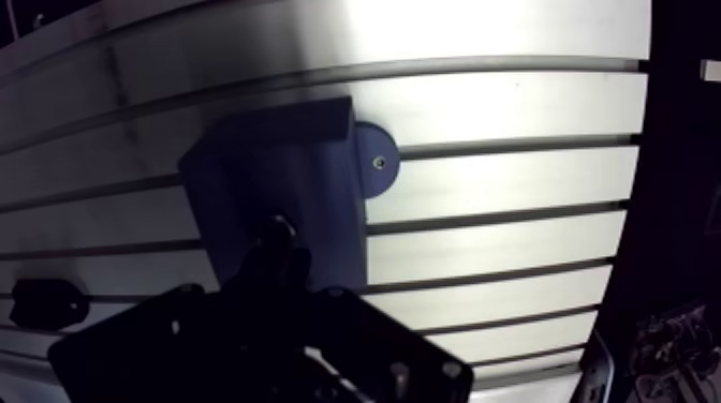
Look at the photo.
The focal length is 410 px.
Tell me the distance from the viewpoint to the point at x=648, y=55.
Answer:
19.4 cm
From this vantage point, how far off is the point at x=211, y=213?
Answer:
17.7 cm
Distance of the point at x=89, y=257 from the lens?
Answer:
28.2 cm
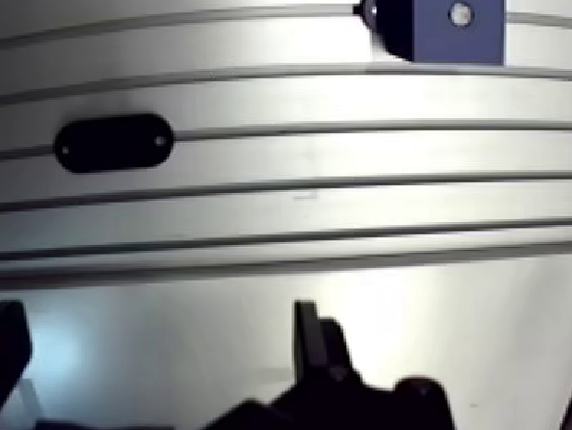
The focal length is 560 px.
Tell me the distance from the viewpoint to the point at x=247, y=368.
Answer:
53.8 cm
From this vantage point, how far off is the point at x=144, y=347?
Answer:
51.9 cm
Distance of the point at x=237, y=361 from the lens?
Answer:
53.4 cm
